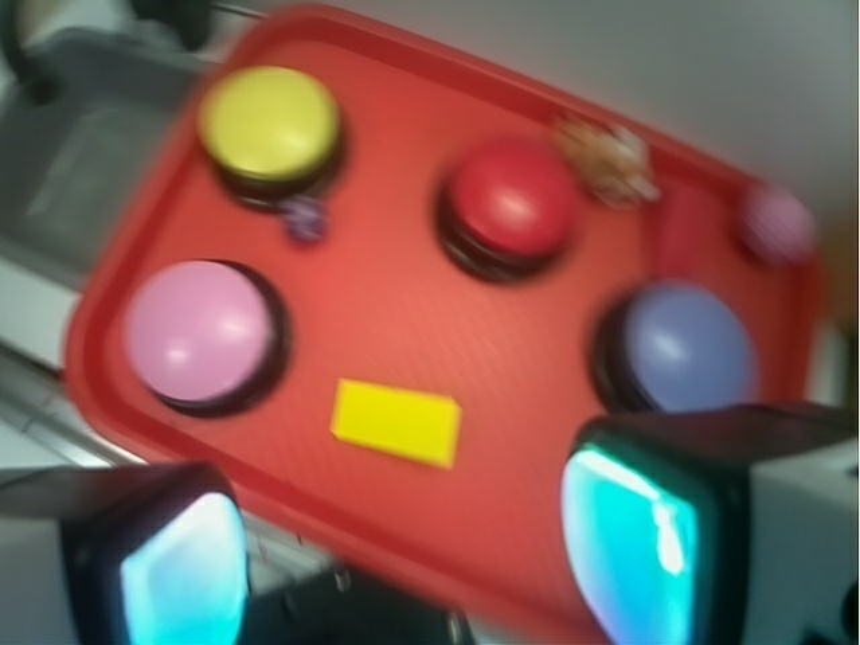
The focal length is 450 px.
A grasp on the yellow button at x=270, y=120 requires a jaw opening of about 76 mm.
